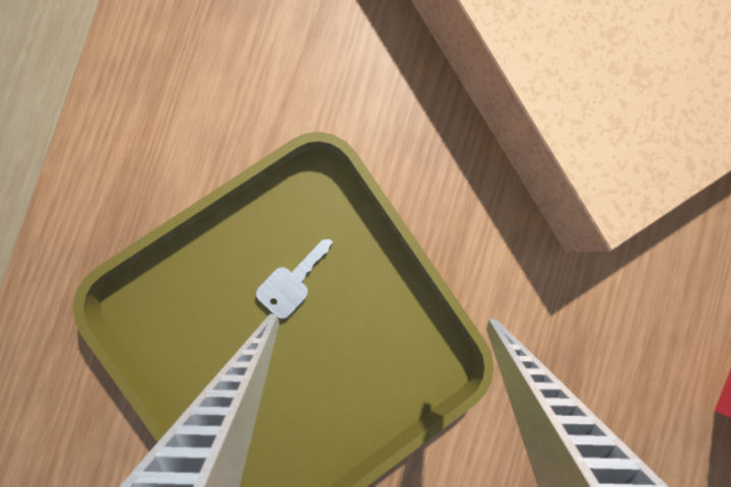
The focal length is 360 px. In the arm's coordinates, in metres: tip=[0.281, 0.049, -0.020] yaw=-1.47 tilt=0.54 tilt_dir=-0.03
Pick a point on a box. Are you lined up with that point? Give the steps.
Box: pixel (619, 98)
Going straight down, the gripper lands at: (371, 306)
Offset right in the image ≈ 0.113 m
Offset up in the image ≈ 0.105 m
Image right, in the arm's axes = (cos(yaw), sin(yaw)) = (cos(-1.47), sin(-1.47)) = (0.101, -0.995)
Image up, in the arm's axes = (-sin(yaw), cos(yaw)) = (0.995, 0.101)
Move = offset right * image right + offset up * image up = 0.113 * (0.101, -0.995) + 0.105 * (0.995, 0.101) = (0.116, -0.102) m
Target = tip + move = (0.281, 0.049) + (0.116, -0.102) = (0.397, -0.053) m
Distance to move = sqrt(0.116^2 + (-0.102)^2) = 0.154 m
Lined up (within 0.02 m)? 0.154 >= 0.02, so no
